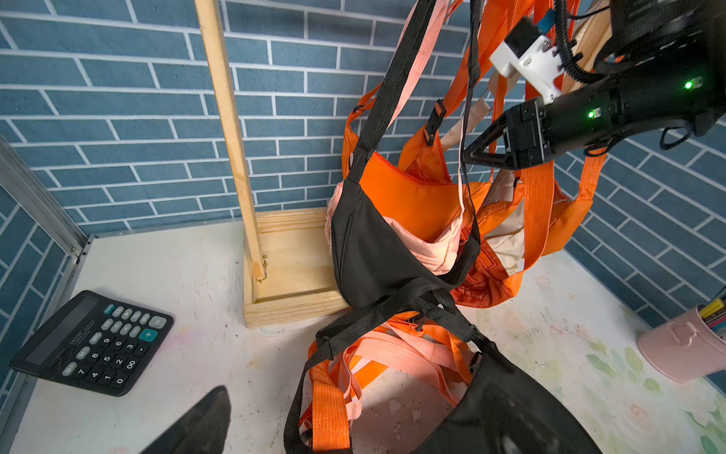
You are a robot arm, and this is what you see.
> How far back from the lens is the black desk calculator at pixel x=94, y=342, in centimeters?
Approximately 37.3 cm.
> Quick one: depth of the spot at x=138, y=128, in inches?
Approximately 18.0 in.
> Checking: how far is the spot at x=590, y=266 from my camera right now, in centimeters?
Approximately 70.8 cm.
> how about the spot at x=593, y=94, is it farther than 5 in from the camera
Yes.
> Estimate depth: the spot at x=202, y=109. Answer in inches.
Approximately 18.4 in.
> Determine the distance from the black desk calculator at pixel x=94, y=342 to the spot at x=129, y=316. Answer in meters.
Approximately 0.048 m.
